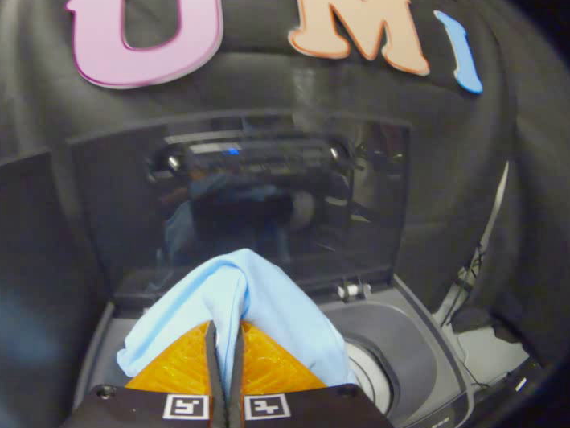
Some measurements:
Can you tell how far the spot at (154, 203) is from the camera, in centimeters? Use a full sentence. The camera is separated from the spot at (154, 203) by 41.9cm.
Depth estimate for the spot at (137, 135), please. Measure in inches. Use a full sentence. The spot at (137, 135) is at a depth of 14.0in.
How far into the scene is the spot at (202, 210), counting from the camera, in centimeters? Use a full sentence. From the lens, the spot at (202, 210) is about 44.4cm away.
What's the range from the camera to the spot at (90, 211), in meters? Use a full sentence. From the viewpoint of this photo, the spot at (90, 211) is 0.393m away.
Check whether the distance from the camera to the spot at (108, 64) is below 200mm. No
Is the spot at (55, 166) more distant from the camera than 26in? No
